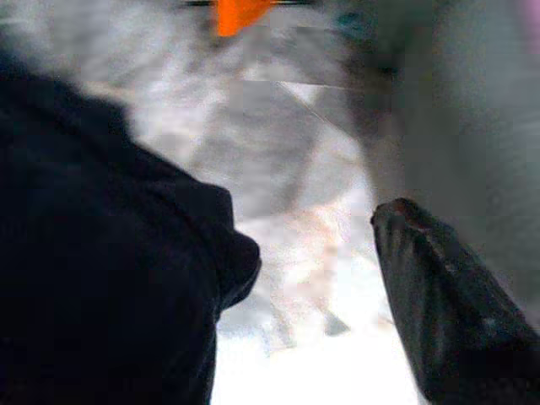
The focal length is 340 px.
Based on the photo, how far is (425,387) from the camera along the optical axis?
6.6cm

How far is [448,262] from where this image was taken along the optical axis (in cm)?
6.5

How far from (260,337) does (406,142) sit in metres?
0.548

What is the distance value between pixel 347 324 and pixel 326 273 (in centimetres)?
11.6

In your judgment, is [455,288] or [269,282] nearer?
[455,288]

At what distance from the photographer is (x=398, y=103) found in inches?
33.51

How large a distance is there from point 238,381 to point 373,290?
0.349 m

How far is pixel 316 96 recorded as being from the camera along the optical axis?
1025mm

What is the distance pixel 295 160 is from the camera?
912mm

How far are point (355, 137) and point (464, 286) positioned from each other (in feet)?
3.051

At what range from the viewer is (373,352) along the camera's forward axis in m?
0.722

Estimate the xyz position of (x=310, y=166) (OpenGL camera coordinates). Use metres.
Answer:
(0.106, 0.085, -0.904)

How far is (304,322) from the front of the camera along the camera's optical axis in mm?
744

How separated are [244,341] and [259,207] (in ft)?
1.002

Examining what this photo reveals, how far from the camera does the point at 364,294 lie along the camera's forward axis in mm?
776

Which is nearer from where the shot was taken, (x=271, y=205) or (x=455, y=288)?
(x=455, y=288)

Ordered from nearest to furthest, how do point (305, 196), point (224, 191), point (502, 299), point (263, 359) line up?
point (502, 299)
point (224, 191)
point (263, 359)
point (305, 196)

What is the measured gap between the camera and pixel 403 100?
2.641 ft

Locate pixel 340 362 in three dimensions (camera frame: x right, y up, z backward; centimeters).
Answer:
(14.6, -33.8, -71.0)

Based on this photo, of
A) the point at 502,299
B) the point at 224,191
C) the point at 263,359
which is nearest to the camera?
the point at 502,299

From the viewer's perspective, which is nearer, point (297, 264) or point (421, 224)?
point (421, 224)

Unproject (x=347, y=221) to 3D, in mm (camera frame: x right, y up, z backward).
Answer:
(189, -55, -843)
